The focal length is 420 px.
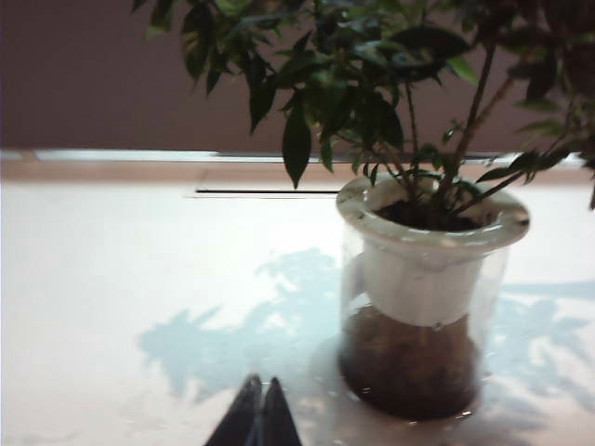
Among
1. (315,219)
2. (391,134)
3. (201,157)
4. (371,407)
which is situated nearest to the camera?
(391,134)

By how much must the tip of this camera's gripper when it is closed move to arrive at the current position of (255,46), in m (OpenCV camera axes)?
(-0.010, -0.107, 0.071)

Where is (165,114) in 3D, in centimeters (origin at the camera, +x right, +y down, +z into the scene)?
(-22.9, -17.9, 69.3)

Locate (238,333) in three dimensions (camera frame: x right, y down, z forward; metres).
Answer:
(-0.056, 0.092, 0.354)

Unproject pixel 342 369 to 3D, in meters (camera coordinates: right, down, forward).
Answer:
(0.028, 0.108, 0.314)

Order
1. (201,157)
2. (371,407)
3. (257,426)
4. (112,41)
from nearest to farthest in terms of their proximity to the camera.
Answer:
(257,426), (371,407), (112,41), (201,157)

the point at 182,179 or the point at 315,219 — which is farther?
the point at 182,179

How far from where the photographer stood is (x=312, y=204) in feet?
1.914

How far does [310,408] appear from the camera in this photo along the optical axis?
0.287 meters

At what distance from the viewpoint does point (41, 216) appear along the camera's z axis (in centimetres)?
55.5

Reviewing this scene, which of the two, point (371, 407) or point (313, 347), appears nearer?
point (371, 407)

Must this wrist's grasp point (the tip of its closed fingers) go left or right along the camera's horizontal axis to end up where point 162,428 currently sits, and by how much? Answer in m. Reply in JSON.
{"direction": "left", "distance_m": 0.083}

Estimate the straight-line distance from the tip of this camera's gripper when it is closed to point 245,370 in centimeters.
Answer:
23.7

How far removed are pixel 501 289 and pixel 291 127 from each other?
1.034 ft

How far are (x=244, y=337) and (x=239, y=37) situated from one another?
0.251 metres

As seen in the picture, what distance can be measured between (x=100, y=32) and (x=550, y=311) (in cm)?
68.5

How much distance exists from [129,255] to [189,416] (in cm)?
23.6

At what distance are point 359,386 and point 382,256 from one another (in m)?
0.110

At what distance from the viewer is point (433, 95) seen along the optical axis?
2.210ft

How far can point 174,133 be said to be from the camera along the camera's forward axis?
0.709 metres

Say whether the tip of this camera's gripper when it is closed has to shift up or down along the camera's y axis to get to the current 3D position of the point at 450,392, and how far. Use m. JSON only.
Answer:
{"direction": "down", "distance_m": 0.073}

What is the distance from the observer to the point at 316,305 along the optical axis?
0.388m

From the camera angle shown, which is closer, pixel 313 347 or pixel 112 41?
pixel 313 347

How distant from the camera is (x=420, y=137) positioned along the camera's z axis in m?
0.709

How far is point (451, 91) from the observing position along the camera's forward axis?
26.41 inches

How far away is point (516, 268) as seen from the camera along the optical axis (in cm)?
43.9

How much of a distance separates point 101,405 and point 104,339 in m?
0.070
